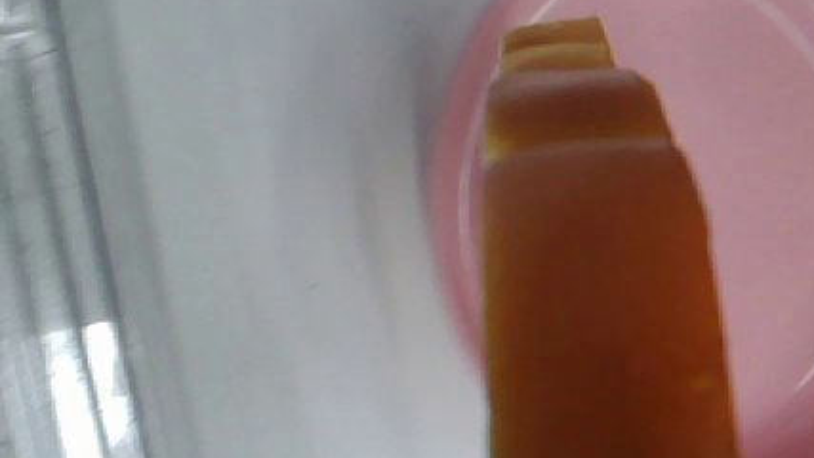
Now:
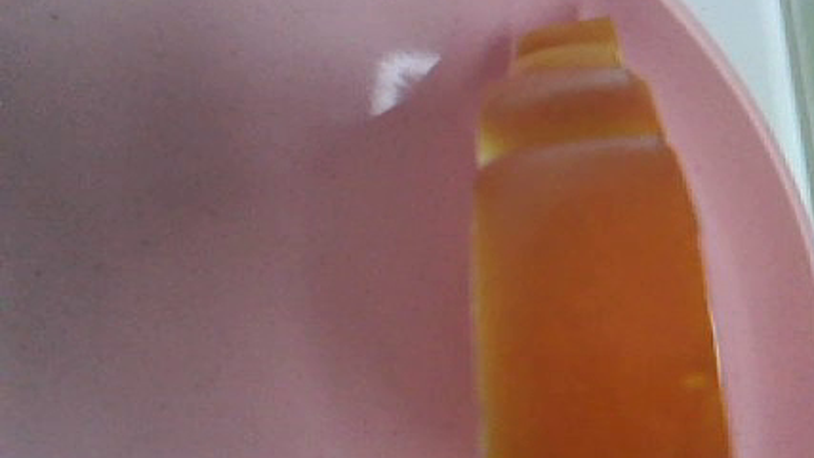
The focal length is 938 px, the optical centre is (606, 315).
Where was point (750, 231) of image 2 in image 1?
out of view
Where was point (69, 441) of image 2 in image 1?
hidden
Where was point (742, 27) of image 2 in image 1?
out of view
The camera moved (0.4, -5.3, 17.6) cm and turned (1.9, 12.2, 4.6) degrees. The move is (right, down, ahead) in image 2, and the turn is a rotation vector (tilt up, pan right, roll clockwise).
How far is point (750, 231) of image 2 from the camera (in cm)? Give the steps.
Same point in image 1: out of view, so can't triangulate
Depth by eye ≈ 21.1 cm
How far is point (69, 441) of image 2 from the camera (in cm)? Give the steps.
Same point in image 1: hidden, so can't triangulate
Depth by eye ≈ 15.0 cm
